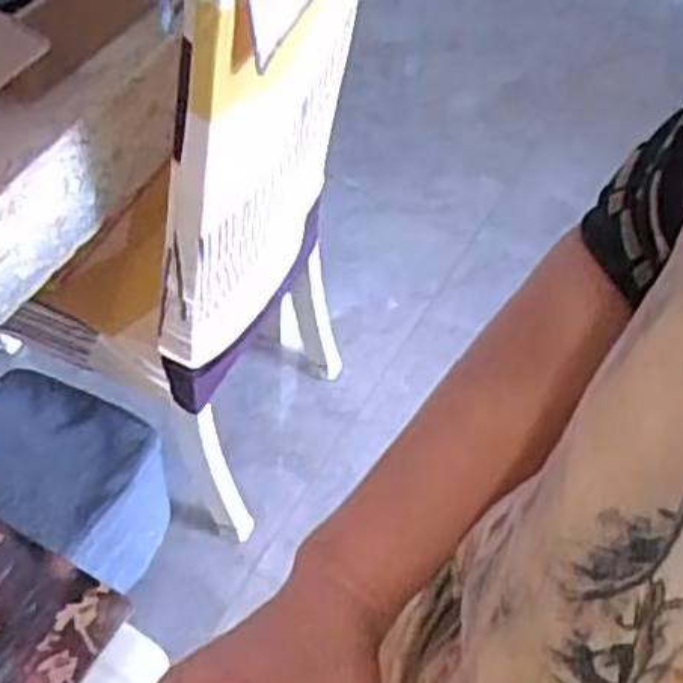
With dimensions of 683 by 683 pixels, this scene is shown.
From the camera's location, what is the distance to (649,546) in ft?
0.693

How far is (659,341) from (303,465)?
53.73 inches

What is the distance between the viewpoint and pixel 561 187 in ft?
6.578

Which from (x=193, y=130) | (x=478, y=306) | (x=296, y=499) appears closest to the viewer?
(x=193, y=130)

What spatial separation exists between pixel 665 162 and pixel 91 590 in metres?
0.773

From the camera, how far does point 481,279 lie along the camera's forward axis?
1779mm

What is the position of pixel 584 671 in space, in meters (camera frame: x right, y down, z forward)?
(0.056, 0.076, 0.218)

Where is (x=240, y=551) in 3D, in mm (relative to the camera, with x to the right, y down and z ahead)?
(-154, 321, 1456)

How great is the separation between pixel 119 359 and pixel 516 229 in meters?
1.019

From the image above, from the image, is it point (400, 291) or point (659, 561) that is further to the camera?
point (400, 291)

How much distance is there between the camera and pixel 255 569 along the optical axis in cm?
144.7

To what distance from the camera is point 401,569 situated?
0.381m

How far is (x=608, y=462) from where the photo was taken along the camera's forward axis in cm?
23.4

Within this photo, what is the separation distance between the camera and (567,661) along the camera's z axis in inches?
8.74

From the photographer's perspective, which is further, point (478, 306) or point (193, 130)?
point (478, 306)

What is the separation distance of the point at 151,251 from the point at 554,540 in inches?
40.97

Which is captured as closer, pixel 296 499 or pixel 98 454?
pixel 98 454

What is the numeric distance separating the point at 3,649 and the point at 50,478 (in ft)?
0.974

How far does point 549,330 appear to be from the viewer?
1.370 ft

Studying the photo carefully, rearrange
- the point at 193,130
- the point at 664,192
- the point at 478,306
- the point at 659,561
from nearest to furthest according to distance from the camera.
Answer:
the point at 659,561 → the point at 664,192 → the point at 193,130 → the point at 478,306

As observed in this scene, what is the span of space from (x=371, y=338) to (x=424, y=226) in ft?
1.172

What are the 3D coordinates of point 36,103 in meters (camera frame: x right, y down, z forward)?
(-0.267, -0.207, 0.866)

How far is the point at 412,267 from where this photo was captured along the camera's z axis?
1.811 metres
